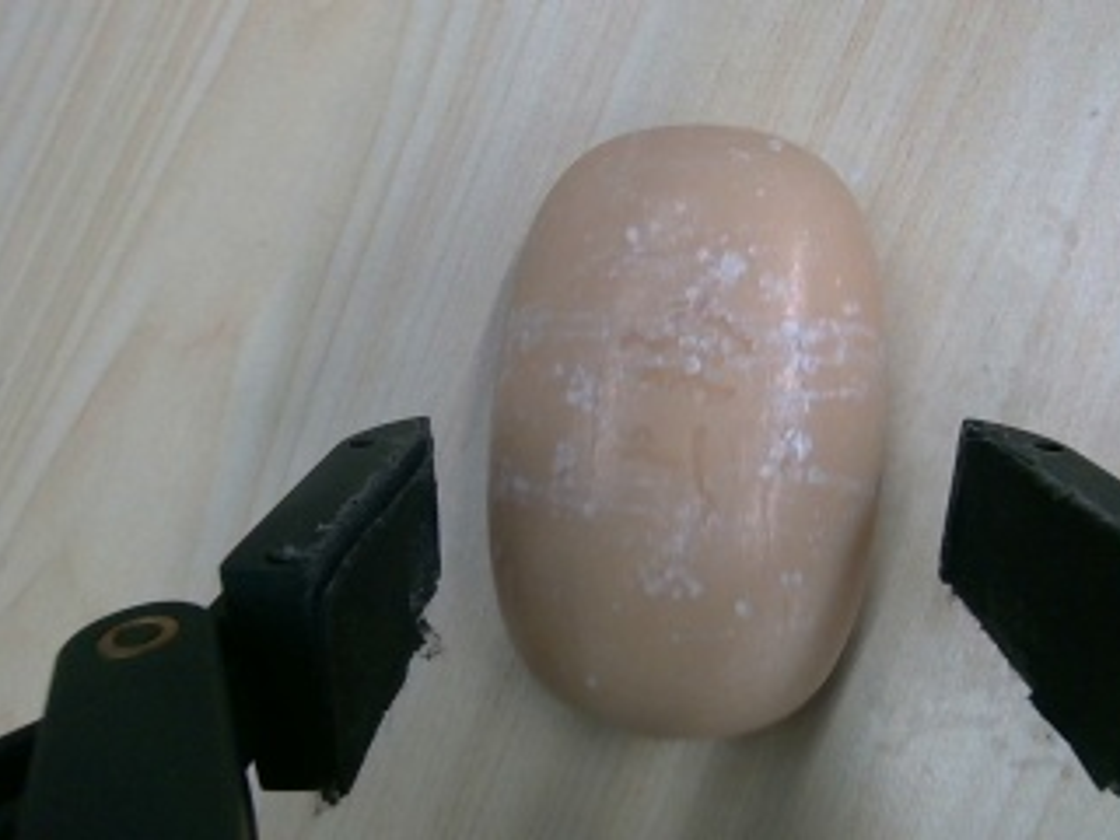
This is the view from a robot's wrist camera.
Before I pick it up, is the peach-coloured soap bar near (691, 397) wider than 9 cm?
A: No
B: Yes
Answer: A: No
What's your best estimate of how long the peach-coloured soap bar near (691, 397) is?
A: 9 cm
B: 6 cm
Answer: A: 9 cm
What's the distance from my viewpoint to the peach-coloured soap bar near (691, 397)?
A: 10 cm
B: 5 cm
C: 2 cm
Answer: A: 10 cm
